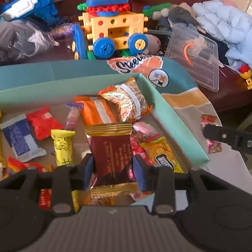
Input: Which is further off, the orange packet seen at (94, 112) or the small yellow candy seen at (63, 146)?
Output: the orange packet
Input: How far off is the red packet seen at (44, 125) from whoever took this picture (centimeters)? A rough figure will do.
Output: 26 centimeters, roughly.
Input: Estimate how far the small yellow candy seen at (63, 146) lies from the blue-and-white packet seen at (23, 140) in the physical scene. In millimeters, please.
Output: ~70 millimeters
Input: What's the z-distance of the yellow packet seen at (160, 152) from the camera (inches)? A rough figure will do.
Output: I'd say 11 inches.
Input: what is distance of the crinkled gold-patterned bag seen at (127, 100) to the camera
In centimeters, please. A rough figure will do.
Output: About 31 centimeters from the camera.
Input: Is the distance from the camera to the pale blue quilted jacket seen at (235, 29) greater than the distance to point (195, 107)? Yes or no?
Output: Yes
